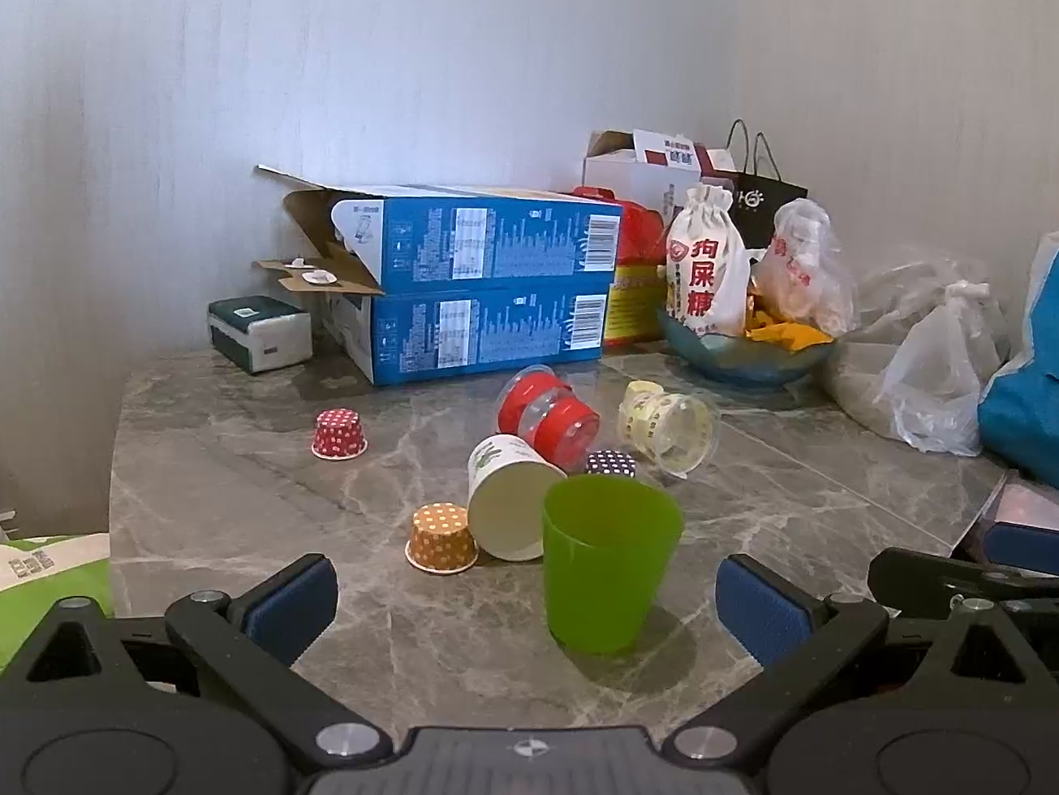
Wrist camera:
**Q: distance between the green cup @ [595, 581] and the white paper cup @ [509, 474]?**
about 106 mm

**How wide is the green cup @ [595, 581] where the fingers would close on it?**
about 63 mm

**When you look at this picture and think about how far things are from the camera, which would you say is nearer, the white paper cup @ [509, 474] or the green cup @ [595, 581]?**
the green cup

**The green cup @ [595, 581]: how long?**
about 101 mm

